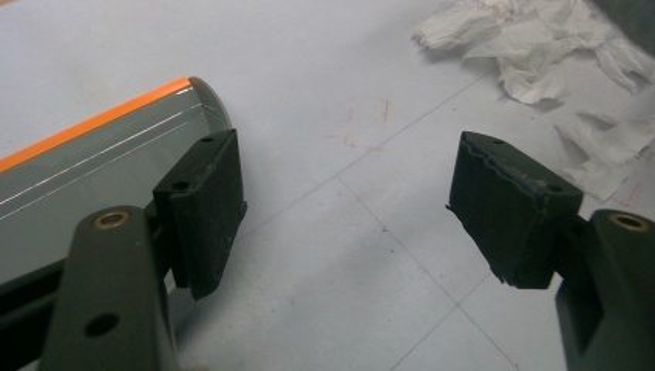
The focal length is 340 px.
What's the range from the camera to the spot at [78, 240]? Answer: approximately 6.9 cm
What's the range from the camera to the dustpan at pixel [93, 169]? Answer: approximately 19.2 cm
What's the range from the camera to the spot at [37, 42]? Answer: approximately 24.9 cm
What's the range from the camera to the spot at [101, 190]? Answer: approximately 18.5 cm
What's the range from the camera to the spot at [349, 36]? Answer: approximately 25.8 cm
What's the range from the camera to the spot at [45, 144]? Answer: approximately 19.8 cm
